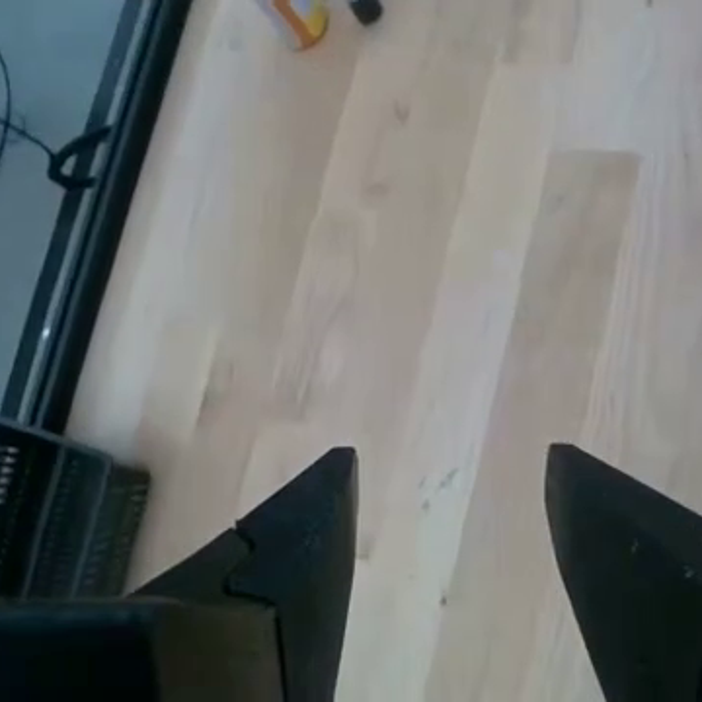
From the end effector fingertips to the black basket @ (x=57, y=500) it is 16 in.
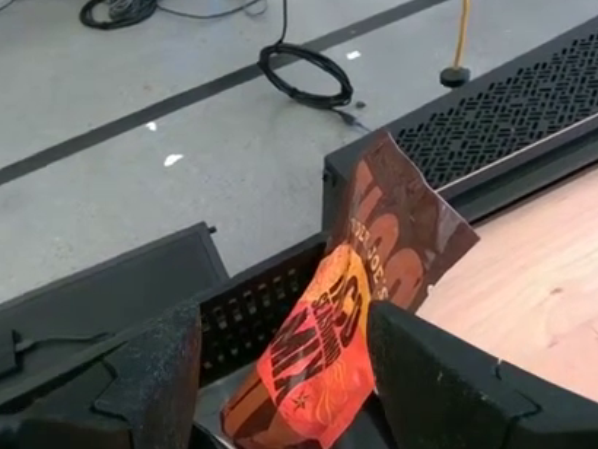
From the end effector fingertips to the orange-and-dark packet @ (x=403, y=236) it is 2 in.
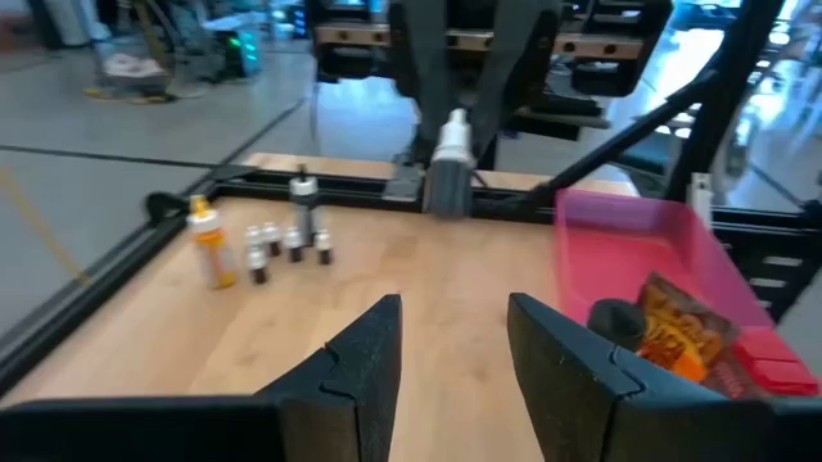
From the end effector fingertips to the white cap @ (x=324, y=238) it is 17 in.
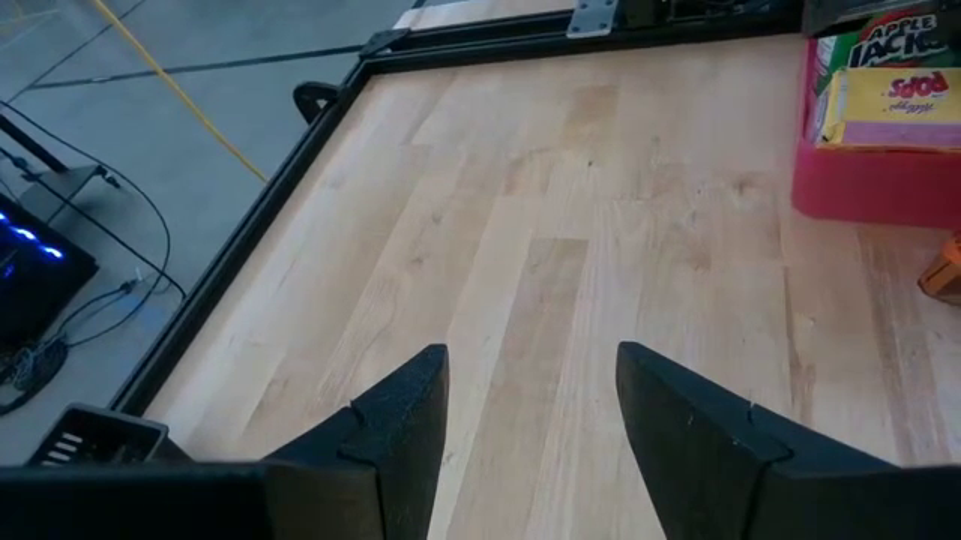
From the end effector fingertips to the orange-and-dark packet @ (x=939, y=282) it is 13 in.
